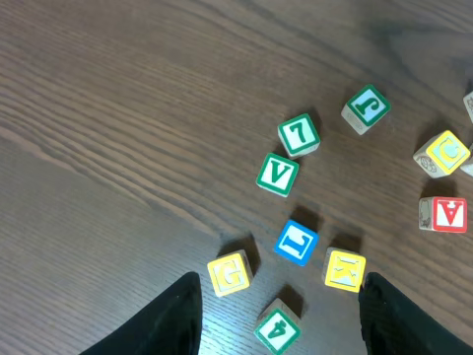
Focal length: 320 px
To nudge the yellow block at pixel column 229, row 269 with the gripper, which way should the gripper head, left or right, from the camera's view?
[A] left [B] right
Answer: A
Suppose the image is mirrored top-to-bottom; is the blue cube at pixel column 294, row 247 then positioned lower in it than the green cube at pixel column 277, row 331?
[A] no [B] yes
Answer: B
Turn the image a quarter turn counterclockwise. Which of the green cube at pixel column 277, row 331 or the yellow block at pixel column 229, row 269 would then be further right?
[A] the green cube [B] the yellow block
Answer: A
